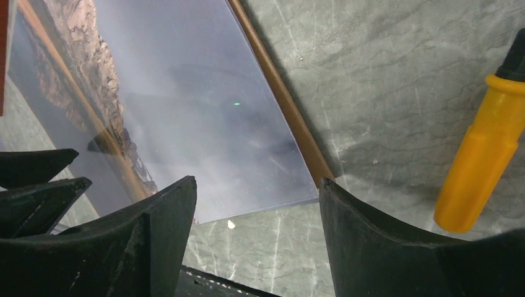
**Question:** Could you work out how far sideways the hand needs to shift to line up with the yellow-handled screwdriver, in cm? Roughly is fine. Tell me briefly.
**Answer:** For the yellow-handled screwdriver: 9 cm right.

